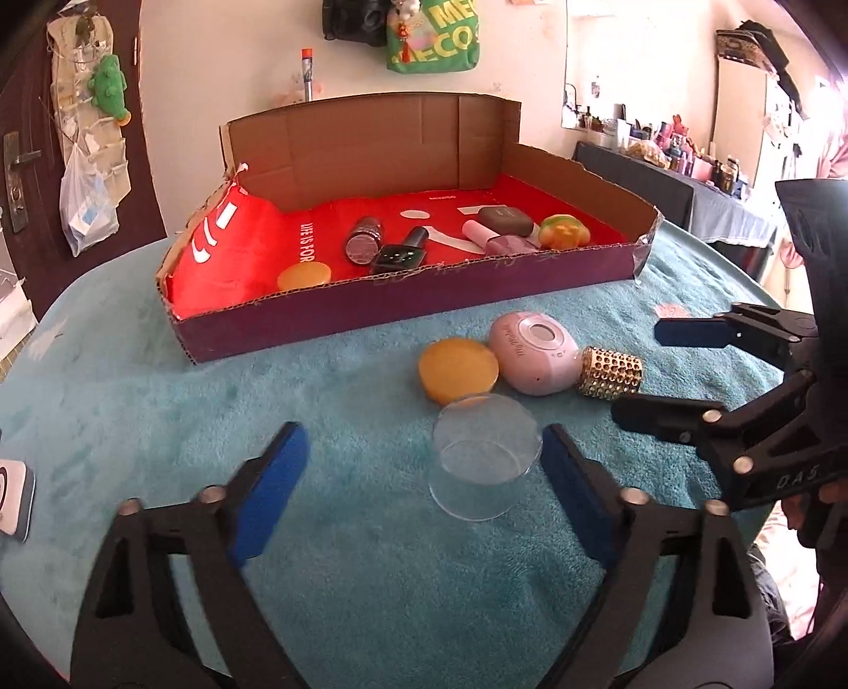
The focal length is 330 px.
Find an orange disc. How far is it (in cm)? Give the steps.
Location: (459, 370)
Endpoints: (419, 379), (495, 356)
Span in pixels = √((495 - 419)² + (379 - 356)²) = 79 px
Real span ≈ 3.8 cm
Distance from the camera = focal length × real span / span in pixels = 330 × 3.8 / 79 = 15.9 cm
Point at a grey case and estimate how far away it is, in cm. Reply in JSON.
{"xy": [506, 220], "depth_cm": 28.4}
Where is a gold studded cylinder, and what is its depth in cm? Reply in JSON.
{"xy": [610, 372], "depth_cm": 13.9}
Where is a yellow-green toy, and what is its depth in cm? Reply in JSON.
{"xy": [565, 231], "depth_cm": 24.5}
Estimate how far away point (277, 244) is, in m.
0.283
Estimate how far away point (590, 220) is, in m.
0.281
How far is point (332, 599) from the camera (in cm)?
8.4
